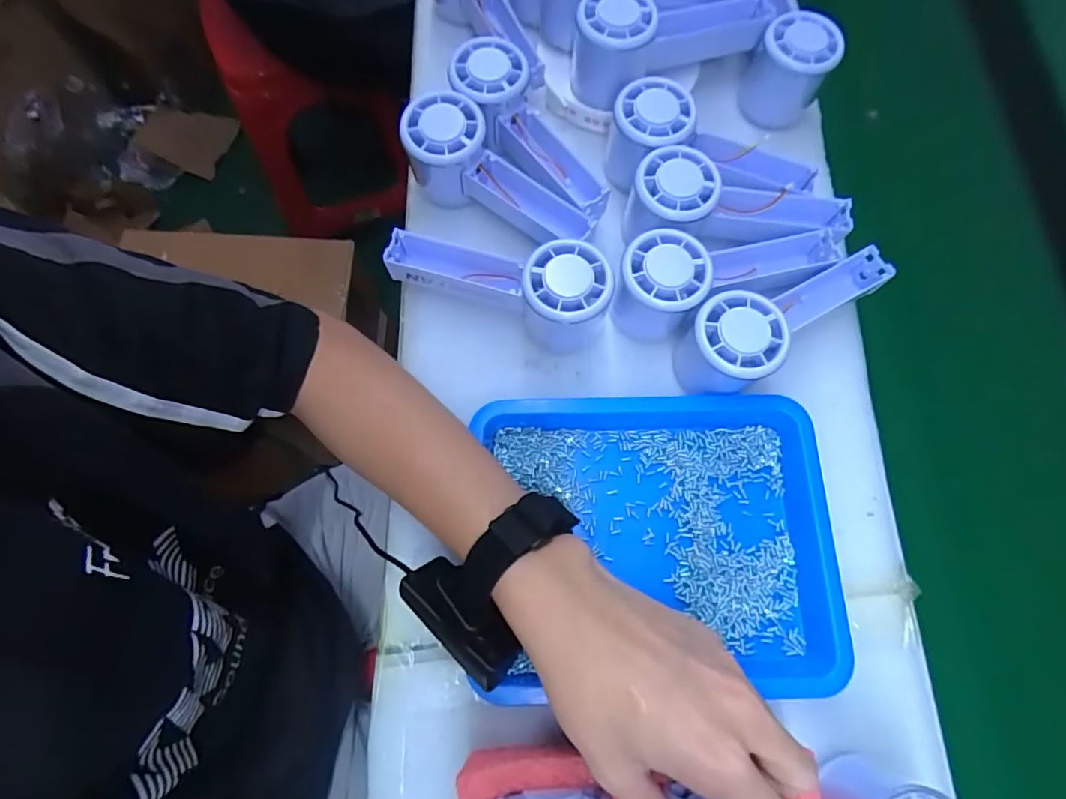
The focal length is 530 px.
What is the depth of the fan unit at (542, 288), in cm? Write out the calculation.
Endpoints: (385, 265), (614, 281)
Physical size ≈ 15.7 cm
Apparent size = sqrt((614 - 385)^2 + (281 - 265)^2) = 230 px
Distance from the camera = focal length * physical size / apparent size = 530 * 15.7 / 230 = 36.2 cm
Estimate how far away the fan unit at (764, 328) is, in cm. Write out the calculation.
Endpoints: (676, 379), (889, 263)
Physical size ≈ 16.3 cm
Apparent size = sqrt((889 - 676)^2 + (379 - 263)^2) = 243 px
Distance from the camera = focal length * physical size / apparent size = 530 * 16.3 / 243 = 35.6 cm
